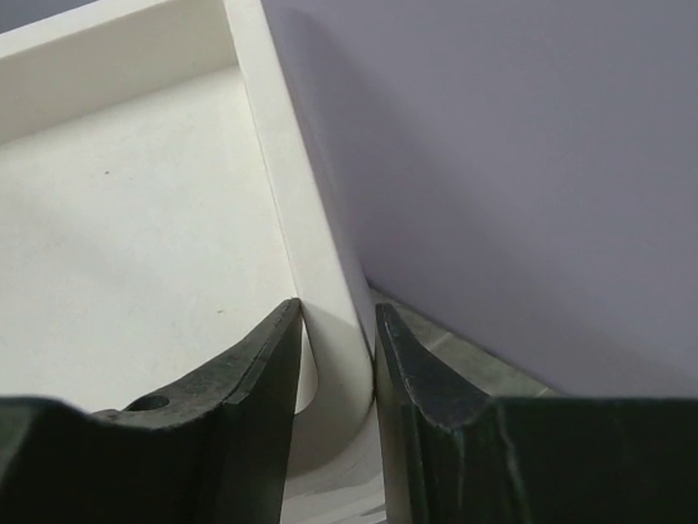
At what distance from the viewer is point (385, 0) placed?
0.183 meters

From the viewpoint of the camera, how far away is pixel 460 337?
393 mm

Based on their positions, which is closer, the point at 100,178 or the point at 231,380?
the point at 231,380

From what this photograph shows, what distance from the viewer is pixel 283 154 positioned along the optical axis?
0.521 feet

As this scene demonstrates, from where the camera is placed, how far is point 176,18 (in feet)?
0.653

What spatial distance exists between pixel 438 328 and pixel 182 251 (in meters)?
0.262

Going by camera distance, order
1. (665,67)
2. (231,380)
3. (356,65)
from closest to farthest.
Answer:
(231,380) < (665,67) < (356,65)

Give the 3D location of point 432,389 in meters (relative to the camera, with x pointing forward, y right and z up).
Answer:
(0.083, 0.014, -0.021)

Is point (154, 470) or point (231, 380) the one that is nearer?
point (154, 470)

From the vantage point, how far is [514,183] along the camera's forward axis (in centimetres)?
22.0

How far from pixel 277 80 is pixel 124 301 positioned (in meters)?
0.093

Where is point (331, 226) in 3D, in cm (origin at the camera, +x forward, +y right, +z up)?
(15.2, -0.5, 1.1)

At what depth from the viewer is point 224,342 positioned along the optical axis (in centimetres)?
16.0

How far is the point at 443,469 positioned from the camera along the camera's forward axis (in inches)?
1.80

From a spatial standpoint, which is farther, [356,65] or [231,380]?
[356,65]

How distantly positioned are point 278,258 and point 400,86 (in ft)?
0.327

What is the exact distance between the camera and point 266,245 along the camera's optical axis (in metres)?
0.173

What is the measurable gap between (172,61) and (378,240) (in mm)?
193

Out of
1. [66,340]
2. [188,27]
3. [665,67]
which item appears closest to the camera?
[665,67]

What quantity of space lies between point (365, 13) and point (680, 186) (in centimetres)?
13.3

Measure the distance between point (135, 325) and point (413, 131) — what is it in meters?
0.149

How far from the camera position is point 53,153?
213mm

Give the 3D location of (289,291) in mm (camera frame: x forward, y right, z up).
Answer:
(164, -19, -9)
